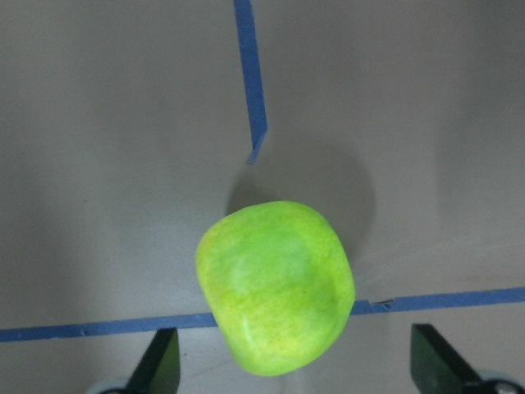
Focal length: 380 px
[INFO] lateral and vertical TCP move to the green apple: 0.7 cm to the left and 2.3 cm up
[INFO] depth to the green apple: 17.0 cm
